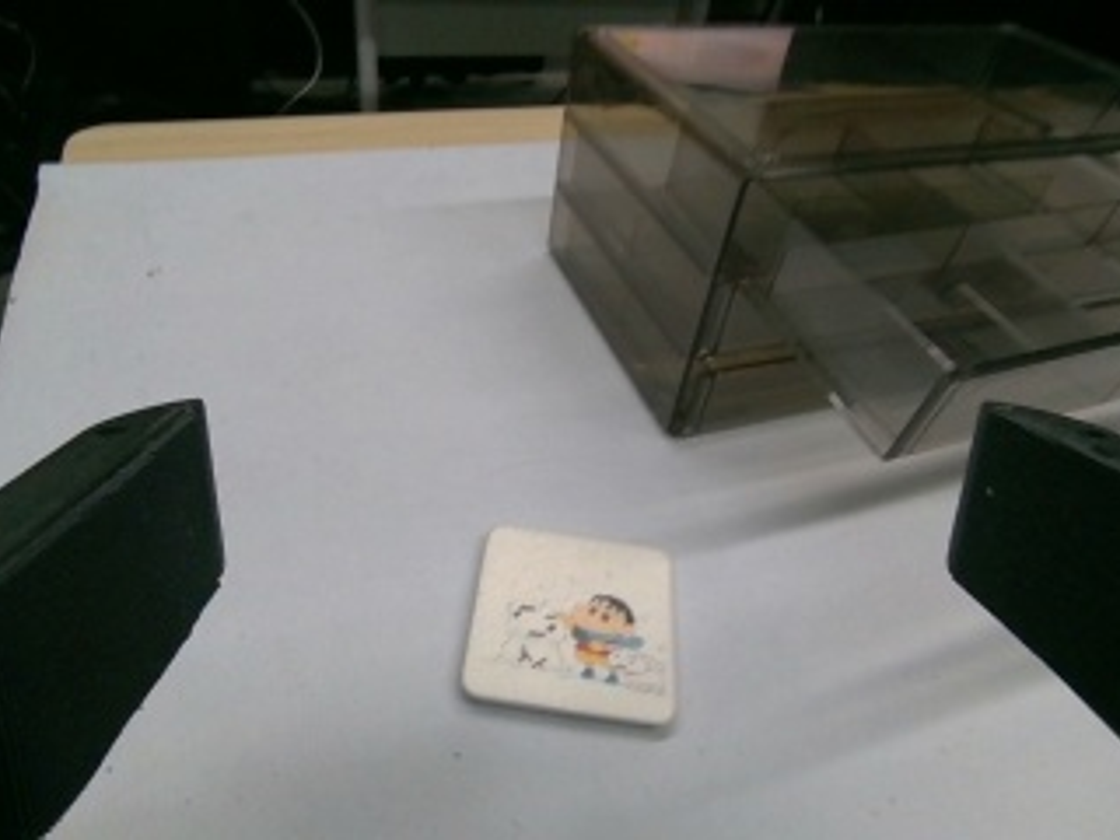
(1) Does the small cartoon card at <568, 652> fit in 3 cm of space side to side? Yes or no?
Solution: No
